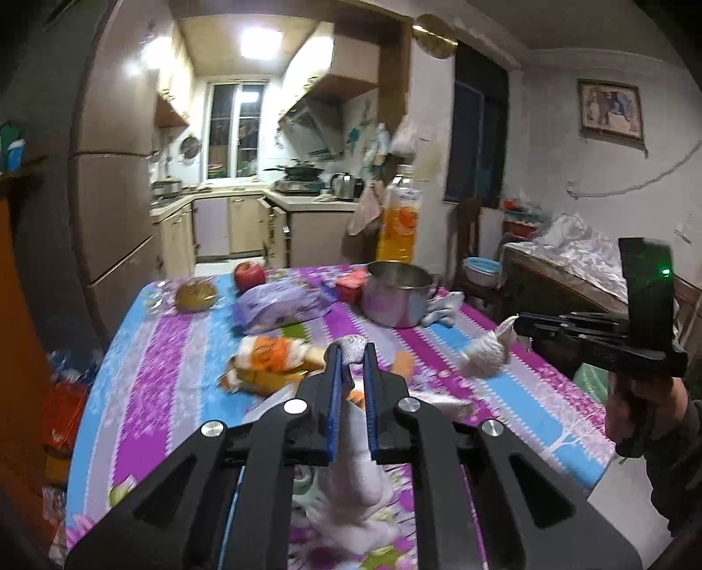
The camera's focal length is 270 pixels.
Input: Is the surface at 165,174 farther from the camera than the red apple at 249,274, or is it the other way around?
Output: The surface at 165,174, I'd say.
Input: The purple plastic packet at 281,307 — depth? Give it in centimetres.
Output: Approximately 44.1 cm.
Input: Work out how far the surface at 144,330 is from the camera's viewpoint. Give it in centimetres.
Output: Around 38.4 cm.
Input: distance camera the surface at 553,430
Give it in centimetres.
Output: About 26.3 cm from the camera.
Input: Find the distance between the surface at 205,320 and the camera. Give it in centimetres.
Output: Looks like 44.6 cm.
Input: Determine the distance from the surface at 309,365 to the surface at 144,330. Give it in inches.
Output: About 13.3 in, straight-line.
